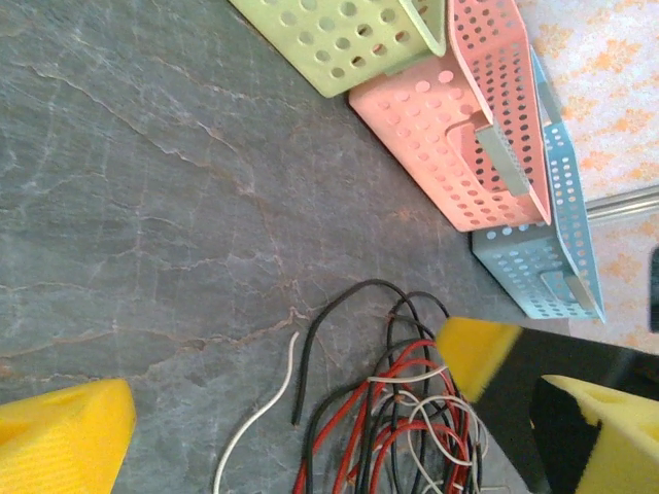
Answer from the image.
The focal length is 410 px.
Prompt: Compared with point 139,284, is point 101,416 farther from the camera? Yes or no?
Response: No

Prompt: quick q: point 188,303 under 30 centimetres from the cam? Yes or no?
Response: Yes

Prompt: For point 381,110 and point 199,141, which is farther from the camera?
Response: Point 381,110

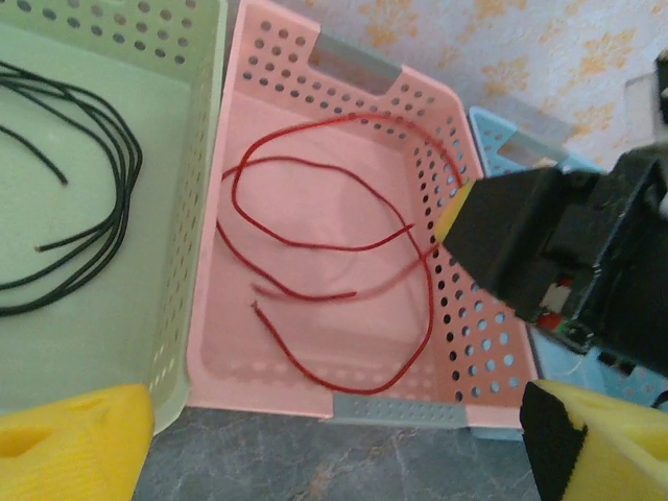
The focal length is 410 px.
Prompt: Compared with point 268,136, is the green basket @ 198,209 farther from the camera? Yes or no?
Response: No

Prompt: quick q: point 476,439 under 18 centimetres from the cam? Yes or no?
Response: No

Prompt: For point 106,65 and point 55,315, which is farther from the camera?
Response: Point 106,65

